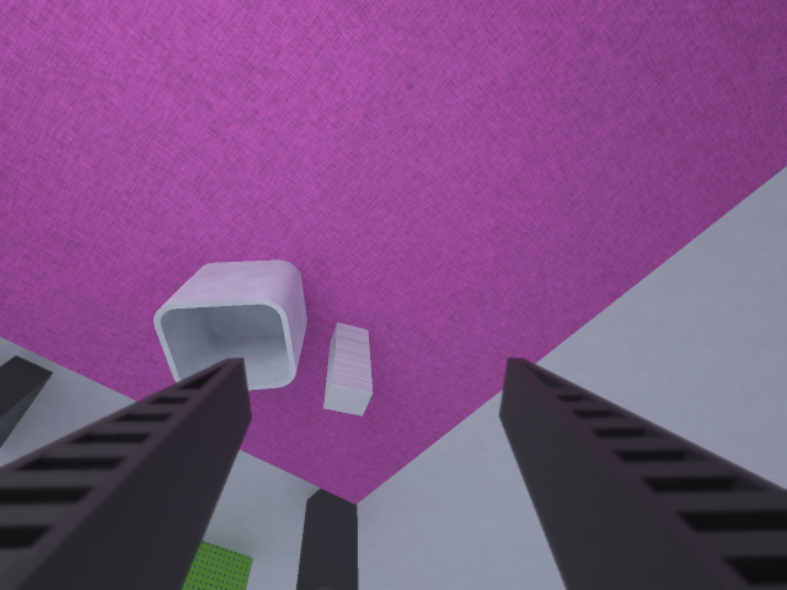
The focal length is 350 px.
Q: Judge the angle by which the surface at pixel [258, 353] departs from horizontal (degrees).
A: Roughly 90 degrees
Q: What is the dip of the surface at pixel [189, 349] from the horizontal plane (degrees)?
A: Roughly 90 degrees
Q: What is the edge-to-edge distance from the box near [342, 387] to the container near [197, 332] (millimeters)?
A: Roughly 40 mm
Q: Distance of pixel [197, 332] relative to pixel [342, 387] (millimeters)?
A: Roughly 202 mm
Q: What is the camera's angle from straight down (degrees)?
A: Roughly 27 degrees
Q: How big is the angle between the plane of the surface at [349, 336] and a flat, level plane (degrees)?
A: Roughly 90 degrees
